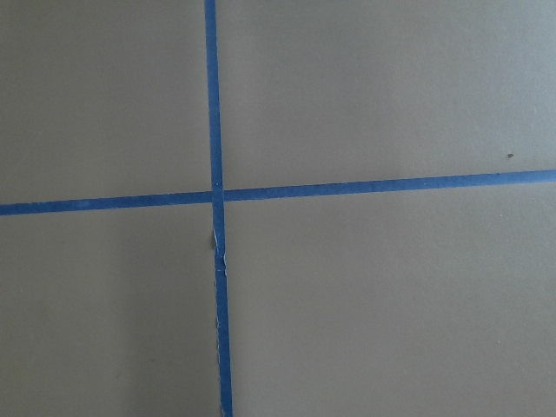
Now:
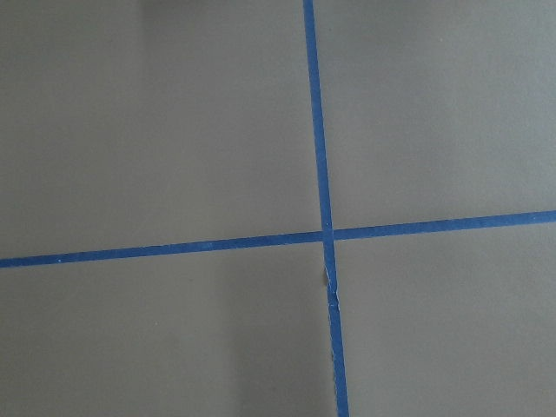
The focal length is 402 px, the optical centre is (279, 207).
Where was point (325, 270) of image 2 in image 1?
[213, 233]
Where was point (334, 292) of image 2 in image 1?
[222, 256]
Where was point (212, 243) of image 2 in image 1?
[88, 202]
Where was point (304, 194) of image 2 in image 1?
[194, 150]
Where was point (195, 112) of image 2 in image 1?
[73, 53]
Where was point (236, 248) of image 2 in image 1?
[116, 207]
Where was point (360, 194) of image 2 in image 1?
[254, 153]
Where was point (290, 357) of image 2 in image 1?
[172, 325]
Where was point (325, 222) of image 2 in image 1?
[215, 182]
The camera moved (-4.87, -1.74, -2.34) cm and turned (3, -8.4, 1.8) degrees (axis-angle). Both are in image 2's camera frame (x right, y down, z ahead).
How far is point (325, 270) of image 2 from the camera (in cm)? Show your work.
Same point in image 1: (213, 233)
Lens distortion: small
Without the rotation = (213, 233) rotated by (-3, 8.4, -1.8) degrees = (274, 255)
Shift in x = 274 − 325 = -51 px
Pixels from centre = 274 − 279 = -5 px
Depth = (focal length × move right − pixels from centre × move ahead) ÷ shift = (402 × (-4.87) − (-5) × (-2.34)) ÷ (-51) = (-1957.74 − 11.7) ÷ (-51) = -1969.44 ÷ (-51) = 38.6 cm
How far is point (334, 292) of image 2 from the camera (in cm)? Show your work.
Same point in image 1: (222, 256)
Lens distortion: small
Without the rotation = (222, 256) rotated by (-3, 8.4, -1.8) degrees = (283, 278)
Shift in x = 283 − 334 = -51 px
Pixels from centre = 283 − 279 = 4 px
Depth = (focal length × move right − pixels from centre × move ahead) ÷ shift = (402 × (-4.87) − 4 × (-2.34)) ÷ (-51) = (-1957.74 − (-9.36)) ÷ (-51) = -1948.38 ÷ (-51) = 38.2 cm
